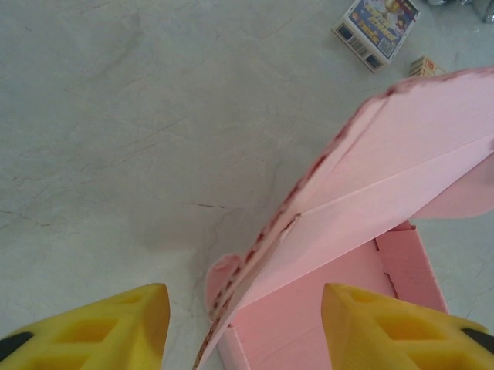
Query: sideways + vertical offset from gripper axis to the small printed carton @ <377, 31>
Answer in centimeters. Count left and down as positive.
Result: -12.1, -7.9
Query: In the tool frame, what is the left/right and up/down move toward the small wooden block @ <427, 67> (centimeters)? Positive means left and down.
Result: -18.1, -4.8
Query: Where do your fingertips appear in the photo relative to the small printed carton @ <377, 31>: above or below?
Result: below
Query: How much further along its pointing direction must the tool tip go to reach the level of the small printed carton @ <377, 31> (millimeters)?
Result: 236
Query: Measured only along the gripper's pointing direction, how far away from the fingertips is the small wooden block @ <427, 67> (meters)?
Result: 0.248
